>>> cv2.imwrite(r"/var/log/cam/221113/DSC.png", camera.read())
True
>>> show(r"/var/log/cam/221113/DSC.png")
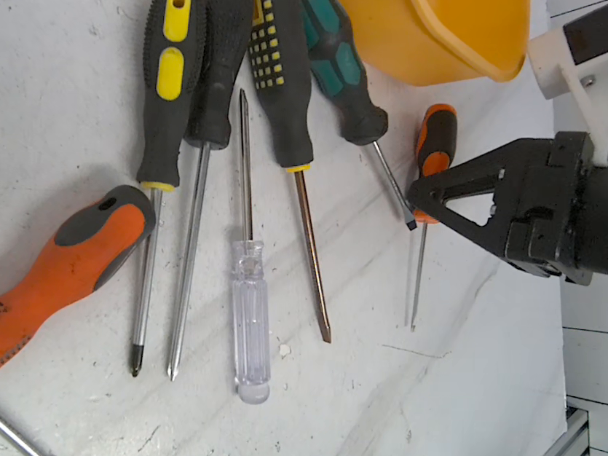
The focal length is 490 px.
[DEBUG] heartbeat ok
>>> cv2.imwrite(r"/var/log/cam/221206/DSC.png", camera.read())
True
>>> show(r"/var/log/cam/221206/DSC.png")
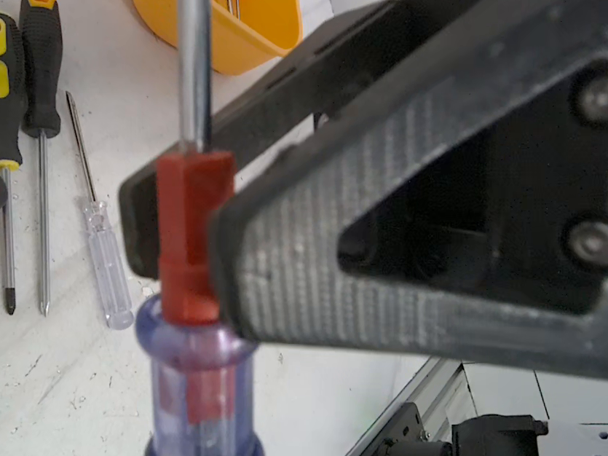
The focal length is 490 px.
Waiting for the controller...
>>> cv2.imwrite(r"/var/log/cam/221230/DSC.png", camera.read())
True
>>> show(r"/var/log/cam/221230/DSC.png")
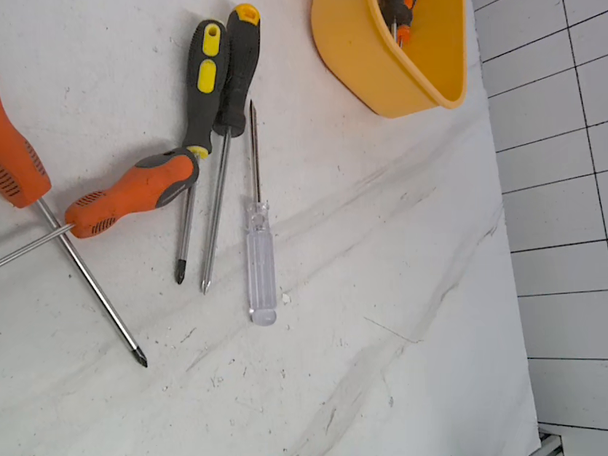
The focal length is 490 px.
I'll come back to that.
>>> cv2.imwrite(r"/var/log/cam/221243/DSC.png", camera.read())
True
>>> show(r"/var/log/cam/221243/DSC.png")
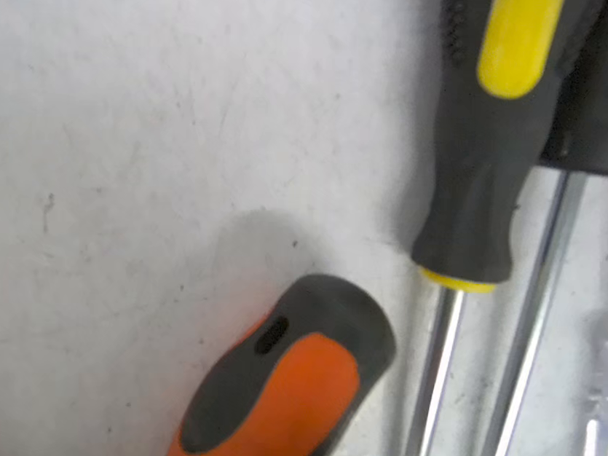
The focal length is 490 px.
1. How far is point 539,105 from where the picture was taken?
9 cm
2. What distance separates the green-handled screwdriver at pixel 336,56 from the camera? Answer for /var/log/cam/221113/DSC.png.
27 cm
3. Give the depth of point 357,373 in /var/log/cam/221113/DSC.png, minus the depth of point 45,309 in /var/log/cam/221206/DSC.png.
9 cm
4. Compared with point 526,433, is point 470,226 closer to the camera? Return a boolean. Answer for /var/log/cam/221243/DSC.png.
true
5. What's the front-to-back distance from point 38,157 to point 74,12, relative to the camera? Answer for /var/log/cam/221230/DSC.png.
4 cm
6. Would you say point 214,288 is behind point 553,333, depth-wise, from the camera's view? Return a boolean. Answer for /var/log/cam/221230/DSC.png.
false
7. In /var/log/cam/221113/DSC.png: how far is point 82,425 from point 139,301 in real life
5 cm
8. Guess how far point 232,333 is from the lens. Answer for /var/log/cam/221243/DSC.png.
10 cm
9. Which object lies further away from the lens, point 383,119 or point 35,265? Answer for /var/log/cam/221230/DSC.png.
point 383,119
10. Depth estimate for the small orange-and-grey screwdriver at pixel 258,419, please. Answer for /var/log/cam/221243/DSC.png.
8 cm
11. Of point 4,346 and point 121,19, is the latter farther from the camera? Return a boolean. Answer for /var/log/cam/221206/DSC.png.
true
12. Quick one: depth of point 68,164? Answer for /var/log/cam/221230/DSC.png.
23 cm
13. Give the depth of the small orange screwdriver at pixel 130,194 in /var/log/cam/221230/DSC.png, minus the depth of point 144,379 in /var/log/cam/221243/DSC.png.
14 cm
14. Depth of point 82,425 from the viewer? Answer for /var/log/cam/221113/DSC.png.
18 cm
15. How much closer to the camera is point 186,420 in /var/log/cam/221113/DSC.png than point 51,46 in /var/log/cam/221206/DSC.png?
4 cm
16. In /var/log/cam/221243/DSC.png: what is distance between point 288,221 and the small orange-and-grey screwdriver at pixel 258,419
4 cm
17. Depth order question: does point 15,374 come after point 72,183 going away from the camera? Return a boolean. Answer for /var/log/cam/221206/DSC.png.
false
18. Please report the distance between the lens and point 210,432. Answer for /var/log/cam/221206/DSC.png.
6 cm
